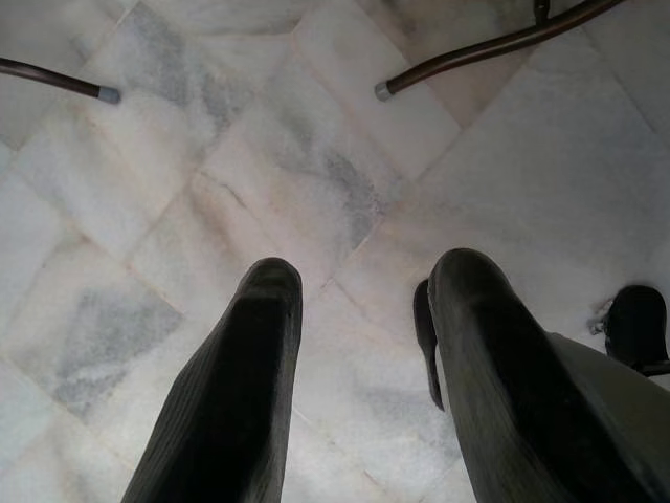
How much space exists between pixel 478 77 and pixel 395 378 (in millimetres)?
462

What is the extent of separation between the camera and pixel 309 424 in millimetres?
646

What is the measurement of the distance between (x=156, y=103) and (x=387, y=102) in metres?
0.370

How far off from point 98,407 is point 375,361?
0.448 meters

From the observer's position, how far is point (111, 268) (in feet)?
2.256

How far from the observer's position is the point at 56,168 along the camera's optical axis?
2.329 ft

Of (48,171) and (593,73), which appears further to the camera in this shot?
(48,171)

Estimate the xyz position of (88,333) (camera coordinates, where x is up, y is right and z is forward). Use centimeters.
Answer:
(-13.5, -40.4, 68.7)

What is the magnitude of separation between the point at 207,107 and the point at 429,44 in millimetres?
355

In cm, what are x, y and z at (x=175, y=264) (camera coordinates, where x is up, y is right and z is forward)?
(-2.3, -25.7, 67.5)

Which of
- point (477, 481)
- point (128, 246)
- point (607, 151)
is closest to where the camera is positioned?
point (477, 481)

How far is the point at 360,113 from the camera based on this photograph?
650 mm

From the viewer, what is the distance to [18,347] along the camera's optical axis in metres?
0.703

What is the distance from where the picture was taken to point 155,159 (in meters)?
0.686

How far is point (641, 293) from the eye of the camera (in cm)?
58.8

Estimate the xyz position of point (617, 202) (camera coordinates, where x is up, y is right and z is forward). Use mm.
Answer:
(67, 395, 603)

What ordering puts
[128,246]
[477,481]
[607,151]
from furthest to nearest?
[128,246] → [607,151] → [477,481]

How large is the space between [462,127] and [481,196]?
4.17 inches

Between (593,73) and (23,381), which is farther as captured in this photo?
(23,381)

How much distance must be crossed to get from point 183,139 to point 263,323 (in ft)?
2.231

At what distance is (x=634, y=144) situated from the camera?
603 millimetres

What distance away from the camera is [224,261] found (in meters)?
0.666
